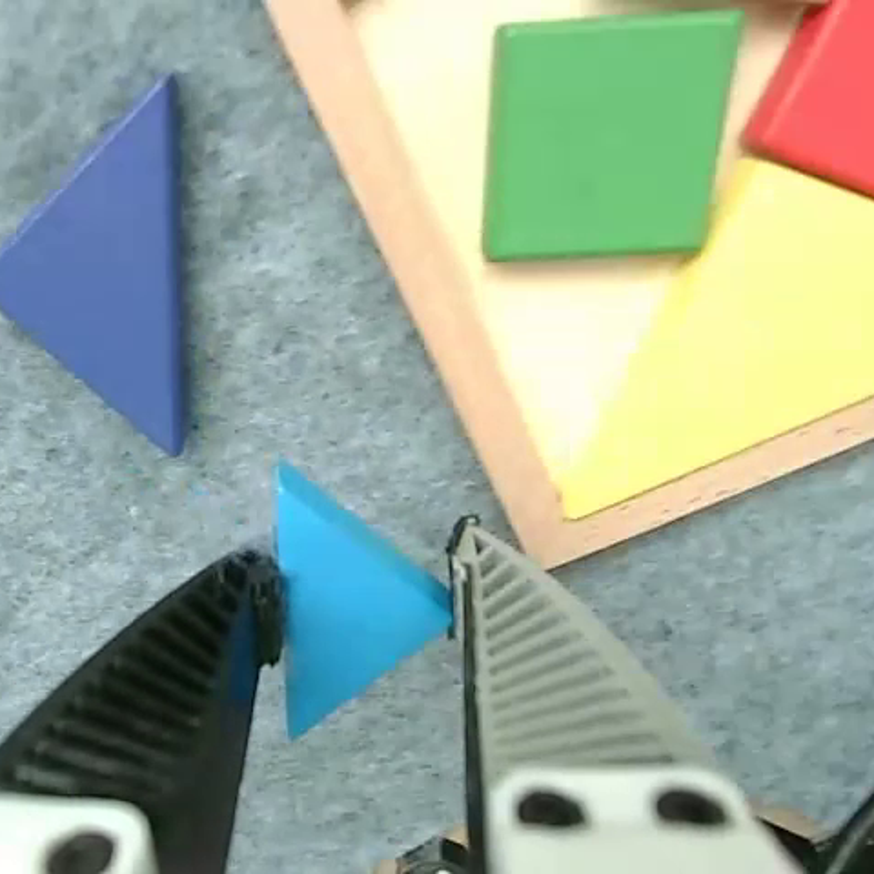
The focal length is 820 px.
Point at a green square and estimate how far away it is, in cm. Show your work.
Position in the image: (605, 104)
Endpoints: (490, 141), (719, 129)
Size in the image = sqrt((719 - 490)**2 + (141 - 129)**2) = 229 px
True size ~ 3.5 cm
Distance from the camera = focal length * true size / size in the image = 820 * 3.5 / 229 = 12.5 cm
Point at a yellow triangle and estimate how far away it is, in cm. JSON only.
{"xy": [787, 323], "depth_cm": 14.1}
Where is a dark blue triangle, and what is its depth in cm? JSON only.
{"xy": [88, 272], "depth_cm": 13.8}
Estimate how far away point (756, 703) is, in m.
0.193
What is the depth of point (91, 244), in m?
0.136
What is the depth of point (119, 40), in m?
0.130
